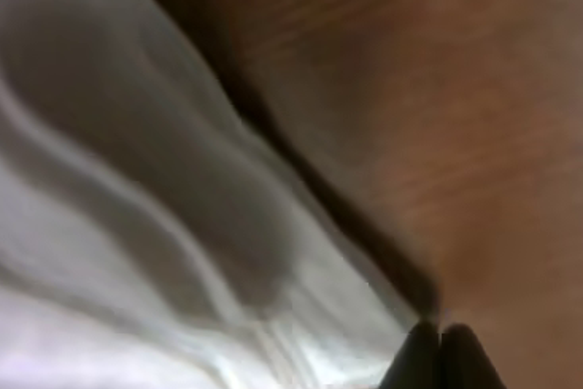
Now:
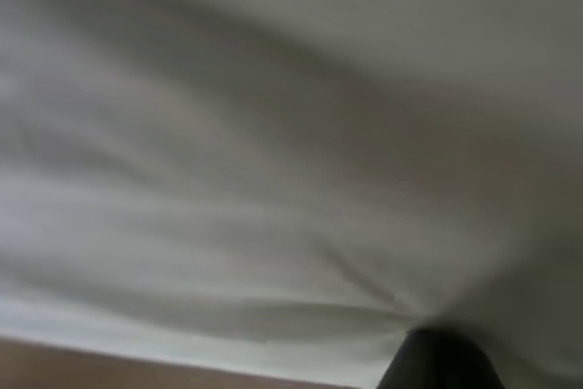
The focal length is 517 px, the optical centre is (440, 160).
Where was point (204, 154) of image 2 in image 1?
out of view
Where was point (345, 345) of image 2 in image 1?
out of view
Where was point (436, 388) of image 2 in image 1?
on the gripper
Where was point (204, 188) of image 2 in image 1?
out of view
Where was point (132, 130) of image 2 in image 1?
out of view
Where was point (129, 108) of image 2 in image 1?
out of view
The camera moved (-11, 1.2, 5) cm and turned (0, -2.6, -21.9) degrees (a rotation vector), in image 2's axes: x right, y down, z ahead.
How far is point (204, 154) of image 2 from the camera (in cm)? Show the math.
Same point in image 1: out of view, so can't triangulate
Depth by eye ≈ 9.5 cm
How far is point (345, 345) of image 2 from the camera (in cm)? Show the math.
Same point in image 1: out of view, so can't triangulate
Depth by eye ≈ 11.0 cm
